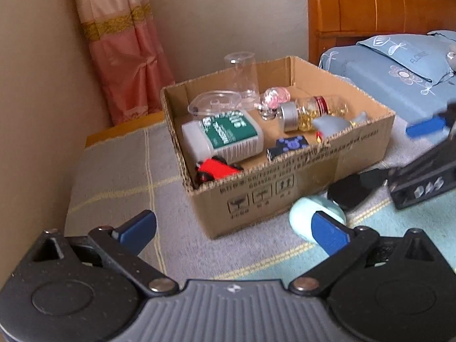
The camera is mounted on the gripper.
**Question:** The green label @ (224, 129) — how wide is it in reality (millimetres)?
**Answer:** 54 mm

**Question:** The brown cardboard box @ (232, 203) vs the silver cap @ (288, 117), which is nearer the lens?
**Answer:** the brown cardboard box

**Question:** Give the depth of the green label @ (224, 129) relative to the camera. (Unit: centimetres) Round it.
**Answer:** 28 cm

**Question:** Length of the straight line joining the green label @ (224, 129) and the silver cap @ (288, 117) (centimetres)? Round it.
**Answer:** 8 cm

